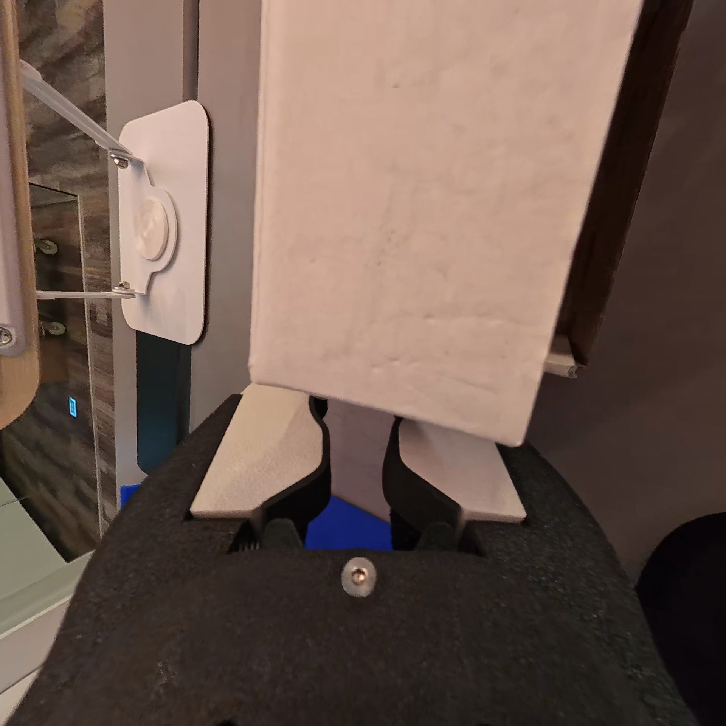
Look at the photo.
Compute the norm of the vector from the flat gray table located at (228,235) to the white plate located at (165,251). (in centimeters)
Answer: They're about 9.0 centimeters apart.
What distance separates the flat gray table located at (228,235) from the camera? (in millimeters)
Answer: 278 millimeters, roughly.
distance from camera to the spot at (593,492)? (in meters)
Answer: 0.161 meters or so.
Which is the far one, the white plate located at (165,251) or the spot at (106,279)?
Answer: The spot at (106,279) is farther.
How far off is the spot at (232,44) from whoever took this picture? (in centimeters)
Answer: The depth is 25.1 centimeters.
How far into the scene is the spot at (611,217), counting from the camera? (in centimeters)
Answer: Depth: 11.1 centimeters.
